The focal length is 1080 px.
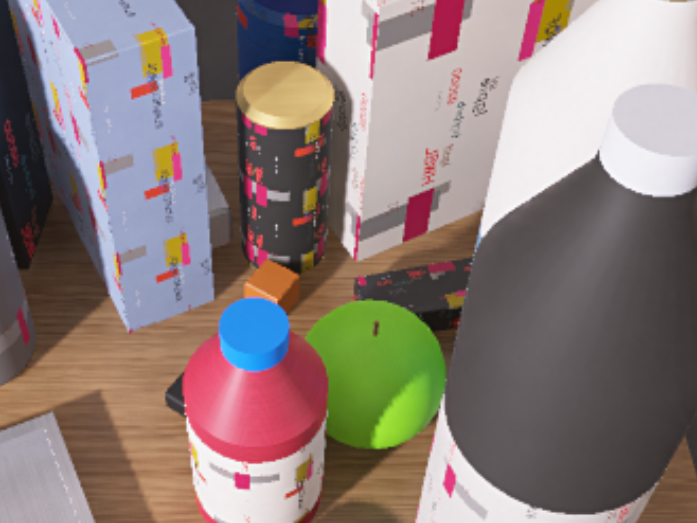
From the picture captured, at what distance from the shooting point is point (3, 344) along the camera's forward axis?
0.579 m

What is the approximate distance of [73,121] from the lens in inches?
21.53

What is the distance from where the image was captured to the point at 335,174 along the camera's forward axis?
65.3 centimetres

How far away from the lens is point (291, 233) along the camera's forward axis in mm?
631

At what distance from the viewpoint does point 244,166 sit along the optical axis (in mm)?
602

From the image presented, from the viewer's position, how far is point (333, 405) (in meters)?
0.550

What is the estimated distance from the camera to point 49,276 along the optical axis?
65.7 centimetres

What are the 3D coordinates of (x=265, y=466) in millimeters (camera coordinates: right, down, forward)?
(-37, 93, 490)

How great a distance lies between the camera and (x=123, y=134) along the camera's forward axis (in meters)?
0.516

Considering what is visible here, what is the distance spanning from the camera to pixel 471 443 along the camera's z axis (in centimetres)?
40.8
